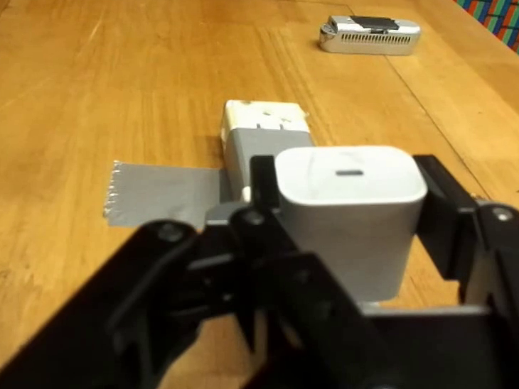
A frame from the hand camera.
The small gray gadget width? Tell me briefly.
30 millimeters

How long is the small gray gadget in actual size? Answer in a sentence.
That's around 87 millimeters.

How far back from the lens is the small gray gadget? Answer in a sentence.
I'd say 434 millimeters.

